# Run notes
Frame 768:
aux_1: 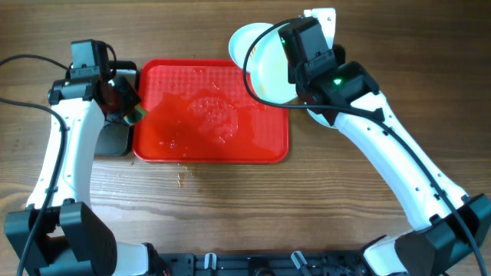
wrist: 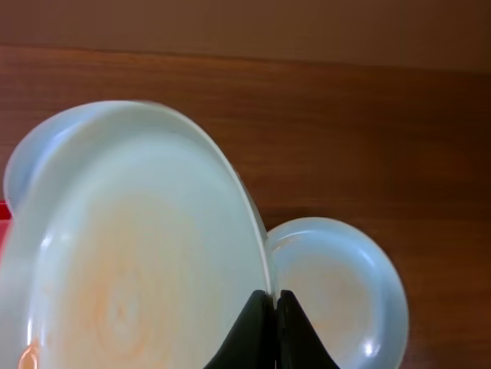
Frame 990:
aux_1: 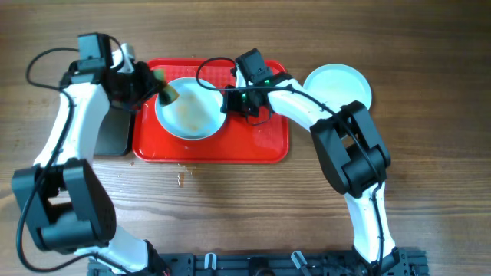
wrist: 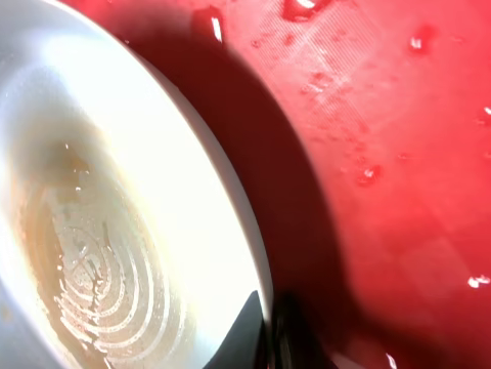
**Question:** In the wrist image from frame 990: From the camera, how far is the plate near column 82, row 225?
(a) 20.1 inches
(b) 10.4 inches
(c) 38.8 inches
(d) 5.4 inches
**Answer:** (d)

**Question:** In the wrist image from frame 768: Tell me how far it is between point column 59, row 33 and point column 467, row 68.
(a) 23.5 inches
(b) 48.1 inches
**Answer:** (a)

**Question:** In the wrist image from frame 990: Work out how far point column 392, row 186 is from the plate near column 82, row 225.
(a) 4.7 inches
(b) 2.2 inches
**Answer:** (a)

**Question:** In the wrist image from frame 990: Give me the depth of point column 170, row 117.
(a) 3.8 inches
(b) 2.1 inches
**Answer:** (a)

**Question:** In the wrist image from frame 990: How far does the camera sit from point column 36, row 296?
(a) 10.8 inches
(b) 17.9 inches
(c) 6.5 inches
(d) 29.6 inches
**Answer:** (c)

